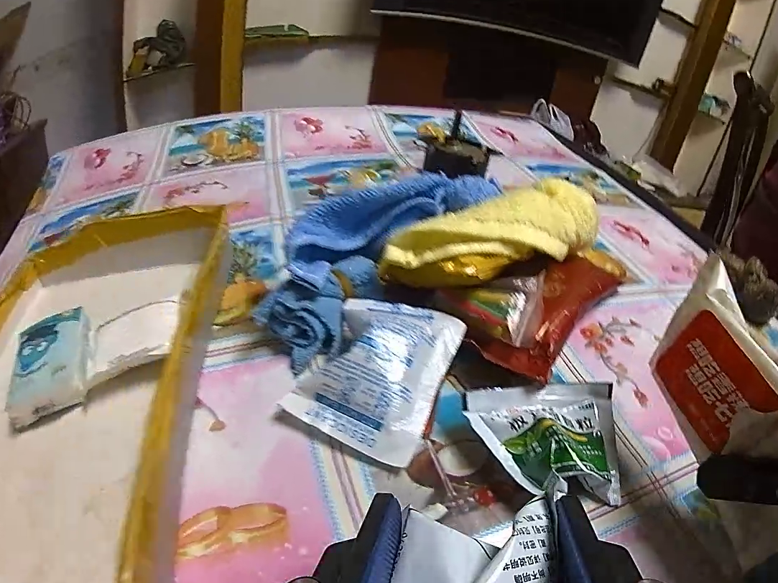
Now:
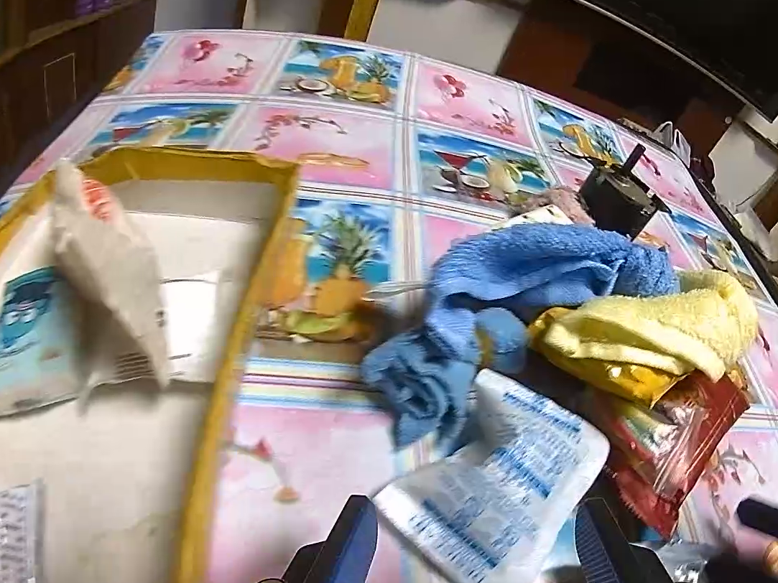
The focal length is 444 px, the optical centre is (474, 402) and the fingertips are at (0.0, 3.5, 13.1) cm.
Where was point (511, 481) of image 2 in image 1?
[373, 357]
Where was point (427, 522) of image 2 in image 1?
[322, 410]
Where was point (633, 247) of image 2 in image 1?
[451, 181]
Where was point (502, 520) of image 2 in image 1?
[375, 389]
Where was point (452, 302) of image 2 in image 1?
[309, 256]
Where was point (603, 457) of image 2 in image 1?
[460, 333]
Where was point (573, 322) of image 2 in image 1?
[402, 240]
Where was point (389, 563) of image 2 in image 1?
[299, 450]
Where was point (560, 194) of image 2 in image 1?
[402, 173]
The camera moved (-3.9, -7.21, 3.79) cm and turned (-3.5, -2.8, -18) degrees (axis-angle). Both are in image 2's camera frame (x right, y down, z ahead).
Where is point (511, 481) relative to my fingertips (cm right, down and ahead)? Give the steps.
Match in image 1: (373, 357)
Lens distortion: small
Corrected for the turn = (373, 357) rotated by (3.5, 2.8, 18) degrees = (417, 305)
Parallax in y = 305 - 481 = -176 px
Pixels from centre = 305 - 402 = -97 px
Depth = (focal length · move down - pixels from centre · move ahead) / parallax = (444 · (-7.21) - (-97) · 3.79) / (-176) = (-3201.24 - (-367.63)) / (-176) = -2833.61 / (-176) = 16.1 cm
Right of the camera = (x - centre x) · depth / focal length = (511 - 474) · 16.1 / 444 = 1.3 cm
Down from the camera = (y - centre y) · depth / focal length = (481 - 402) · 16.1 / 444 = 2.9 cm
Offset = (right, down, depth) - fingertips = (1.3, 2.9, 16.1) - (0.0, 3.5, 13.1) = (1.3, -0.6, 3.0) cm
Between the fingers? no
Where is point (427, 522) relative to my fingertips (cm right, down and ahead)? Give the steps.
Match in image 1: (322, 410)
Lens distortion: small
Corrected for the turn = (322, 410) rotated by (3.5, 2.8, 18) degrees = (354, 340)
Parallax in y = 340 - 522 = -182 px
Pixels from centre = 340 - 402 = -62 px
Depth = (focal length · move down - pixels from centre · move ahead) / parallax = (444 · (-7.21) - (-62) · 3.79) / (-182) = (-3201.24 - (-234.98)) / (-182) = -2966.26 / (-182) = 16.3 cm
Right of the camera = (x - centre x) · depth / focal length = (427 - 474) · 16.3 / 444 = -1.7 cm
Down from the camera = (y - centre y) · depth / focal length = (522 - 402) · 16.3 / 444 = 4.4 cm
Offset = (right, down, depth) - fingertips = (-1.7, 4.4, 16.3) - (0.0, 3.5, 13.1) = (-1.7, 0.9, 3.2) cm
Between the fingers? no
